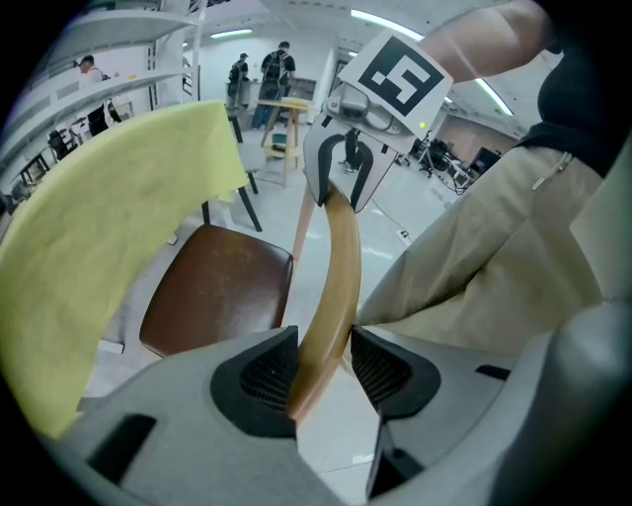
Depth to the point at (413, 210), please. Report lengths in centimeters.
177.3 cm.
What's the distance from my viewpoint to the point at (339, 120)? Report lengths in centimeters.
13.4 cm.
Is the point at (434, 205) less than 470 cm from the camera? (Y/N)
Y.
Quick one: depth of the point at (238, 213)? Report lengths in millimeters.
1047 mm.
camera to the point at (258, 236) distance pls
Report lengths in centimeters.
97.4 cm.
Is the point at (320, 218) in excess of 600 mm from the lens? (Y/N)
Y.
